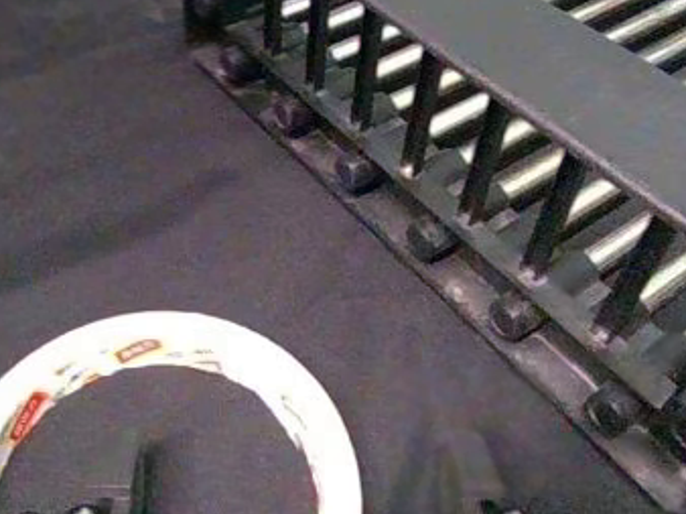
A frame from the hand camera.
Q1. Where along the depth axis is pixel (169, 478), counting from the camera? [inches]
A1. 7.3 in.

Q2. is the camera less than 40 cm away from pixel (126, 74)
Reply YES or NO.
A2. YES.

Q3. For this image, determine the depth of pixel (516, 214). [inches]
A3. 9.1 in.

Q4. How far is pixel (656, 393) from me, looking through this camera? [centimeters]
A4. 18.4 cm.

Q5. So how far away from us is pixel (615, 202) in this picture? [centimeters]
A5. 24.8 cm.

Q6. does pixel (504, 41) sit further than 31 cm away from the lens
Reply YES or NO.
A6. NO.

